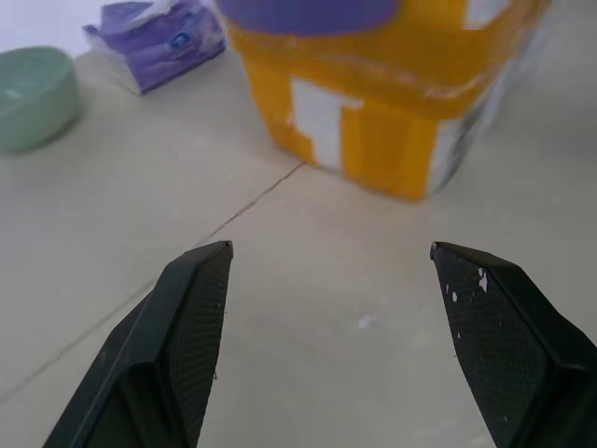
Q1. distance camera the spot at pixel (x=450, y=149)
(Unit: millimeters)
A1. 216 mm

Q2. I need to know if the spot at pixel (x=353, y=170) is closer than 100 mm to the camera.
A2. Nope

Q3. Of the two, the spot at pixel (x=530, y=293) and the spot at pixel (x=256, y=44), which is closest to the camera?
A3. The spot at pixel (x=530, y=293)

Q4. how far apart the spot at pixel (x=353, y=170) and the spot at pixel (x=530, y=293)
(Unit: millimeters)
A4. 207 mm

Q5. closer one? the spot at pixel (x=73, y=85) / the spot at pixel (x=252, y=134)
A5. The spot at pixel (x=252, y=134)

Q6. the depth at the spot at pixel (x=505, y=61) (millimeters)?
A6. 192 mm

Q7. Taking depth into account, what's the distance between the spot at pixel (x=505, y=61) and the spot at pixel (x=256, y=44) (millimeters)?
A7. 149 mm

